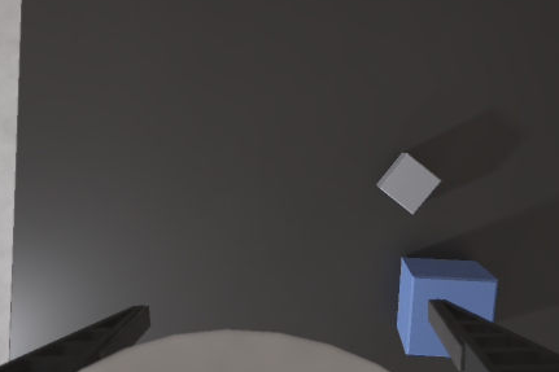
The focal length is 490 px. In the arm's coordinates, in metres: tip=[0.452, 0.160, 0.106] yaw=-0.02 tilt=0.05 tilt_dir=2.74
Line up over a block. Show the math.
Block: pixel (409, 183)
Spot straight below the gripper: (311, 234)
Gap right in the picture ≈ 0.050 m
Gap up in the picture ≈ 0.029 m
Picture right, in the arm's axes = (cos(yaw), sin(yaw)) = (cos(-0.02), sin(-0.02)) = (1.000, -0.020)
Picture up, in the arm's axes = (-sin(yaw), cos(yaw)) = (0.020, 1.000)
Move = gap right × picture right + gap up × picture up = 0.050 × (1.000, -0.020) + 0.029 × (0.020, 1.000) = (0.051, 0.028) m
Target = tip + move = (0.452, 0.160) + (0.051, 0.028) = (0.503, 0.188) m
Length of the move = √(0.051² + 0.028²) = 0.058 m
Already lined up (within 0.02 m)? 0.058 ≥ 0.02, so no
